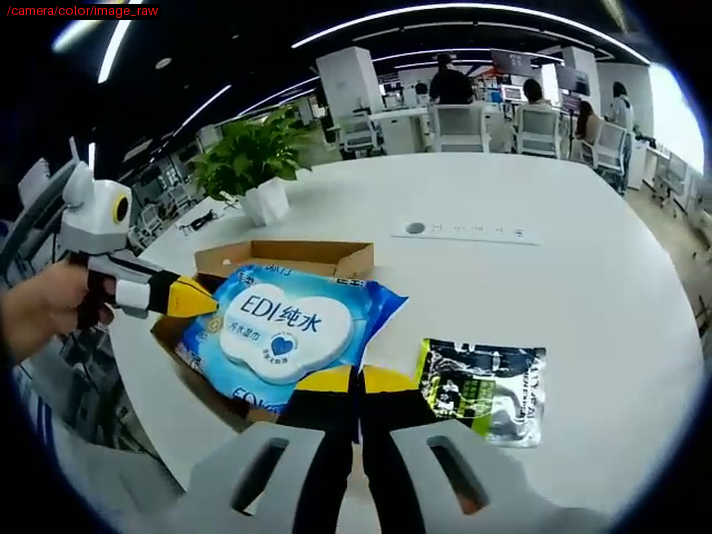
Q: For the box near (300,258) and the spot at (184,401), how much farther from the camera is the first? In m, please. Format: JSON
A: {"estimate_m": 0.190}
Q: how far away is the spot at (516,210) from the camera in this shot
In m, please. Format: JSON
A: {"estimate_m": 0.427}
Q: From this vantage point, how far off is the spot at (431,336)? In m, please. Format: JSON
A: {"estimate_m": 0.275}
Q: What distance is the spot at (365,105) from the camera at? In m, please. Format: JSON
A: {"estimate_m": 4.343}
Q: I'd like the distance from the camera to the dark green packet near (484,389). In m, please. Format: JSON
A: {"estimate_m": 0.198}
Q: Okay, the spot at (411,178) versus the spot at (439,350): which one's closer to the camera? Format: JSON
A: {"estimate": "spot at (439,350)"}
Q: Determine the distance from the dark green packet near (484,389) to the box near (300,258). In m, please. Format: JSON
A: {"estimate_m": 0.379}
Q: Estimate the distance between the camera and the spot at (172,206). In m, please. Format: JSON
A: {"estimate_m": 4.148}
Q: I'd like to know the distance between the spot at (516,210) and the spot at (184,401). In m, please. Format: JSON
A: {"estimate_m": 0.751}
